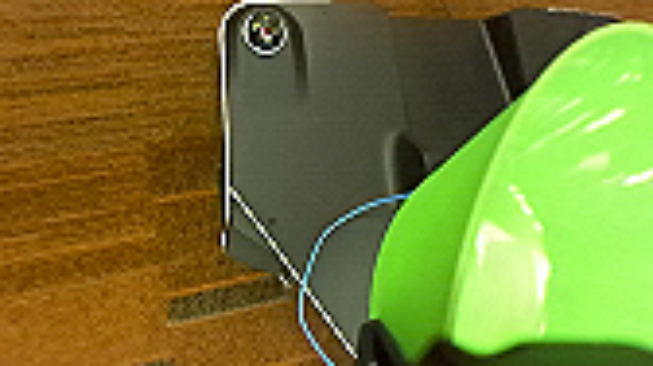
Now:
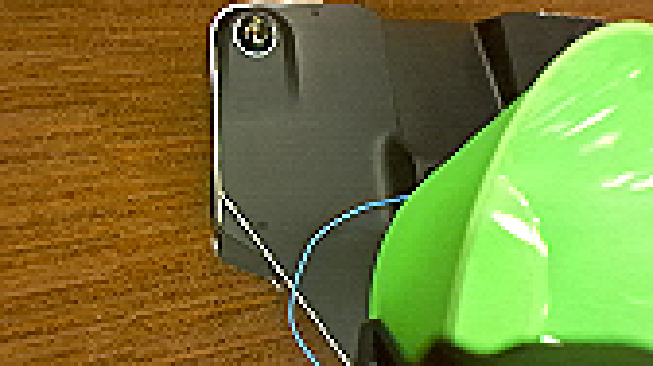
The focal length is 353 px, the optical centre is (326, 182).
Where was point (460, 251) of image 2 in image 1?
on the gripper
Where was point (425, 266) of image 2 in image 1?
on the gripper
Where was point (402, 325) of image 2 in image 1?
on the gripper
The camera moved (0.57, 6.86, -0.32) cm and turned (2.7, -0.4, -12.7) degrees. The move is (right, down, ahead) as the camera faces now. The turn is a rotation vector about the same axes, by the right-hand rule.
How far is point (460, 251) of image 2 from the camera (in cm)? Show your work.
In image 1: it moves with the camera, so can't triangulate
Depth by eye ≈ 10.8 cm
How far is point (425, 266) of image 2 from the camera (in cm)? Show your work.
In image 1: it moves with the camera, so can't triangulate
Depth by eye ≈ 12.2 cm
